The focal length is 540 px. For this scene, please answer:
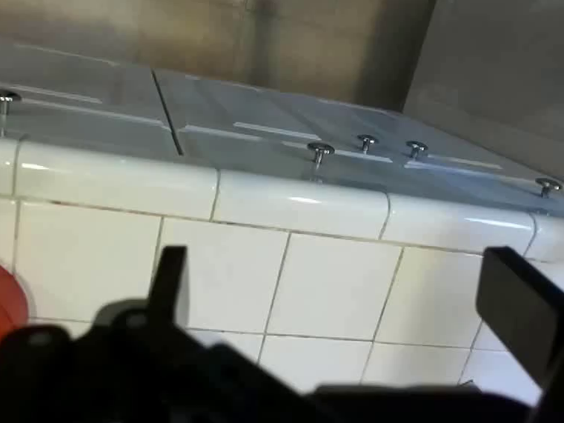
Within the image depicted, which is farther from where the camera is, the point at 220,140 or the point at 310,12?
the point at 310,12

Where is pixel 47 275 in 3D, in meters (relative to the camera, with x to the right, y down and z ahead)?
(-0.190, 0.052, 0.426)

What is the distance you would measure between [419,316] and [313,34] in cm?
99.0

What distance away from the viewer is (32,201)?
0.40m

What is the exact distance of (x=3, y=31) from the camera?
1172 mm

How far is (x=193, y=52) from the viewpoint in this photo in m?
1.30

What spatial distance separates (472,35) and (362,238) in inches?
33.41

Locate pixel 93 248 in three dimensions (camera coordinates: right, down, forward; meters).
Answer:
(-0.153, 0.030, 0.428)

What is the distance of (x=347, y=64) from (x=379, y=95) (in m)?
0.12

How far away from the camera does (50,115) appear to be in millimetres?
509

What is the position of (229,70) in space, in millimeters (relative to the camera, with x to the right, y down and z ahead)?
(-132, -350, 1341)

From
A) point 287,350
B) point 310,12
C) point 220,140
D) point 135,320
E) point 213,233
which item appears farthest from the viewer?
point 310,12

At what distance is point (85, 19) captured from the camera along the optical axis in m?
1.21

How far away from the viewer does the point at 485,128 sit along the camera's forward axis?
1065mm

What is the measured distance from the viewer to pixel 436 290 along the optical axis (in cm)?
53.3

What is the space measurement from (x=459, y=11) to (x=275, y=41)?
0.42 metres

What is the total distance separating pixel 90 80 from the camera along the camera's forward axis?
0.75 meters

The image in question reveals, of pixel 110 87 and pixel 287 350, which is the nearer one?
pixel 287 350

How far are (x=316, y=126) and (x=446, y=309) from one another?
34.3 centimetres

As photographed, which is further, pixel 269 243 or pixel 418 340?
pixel 418 340

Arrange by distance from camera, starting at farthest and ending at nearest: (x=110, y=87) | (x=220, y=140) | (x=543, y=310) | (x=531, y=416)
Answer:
(x=110, y=87), (x=220, y=140), (x=543, y=310), (x=531, y=416)

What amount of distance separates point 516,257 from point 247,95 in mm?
822
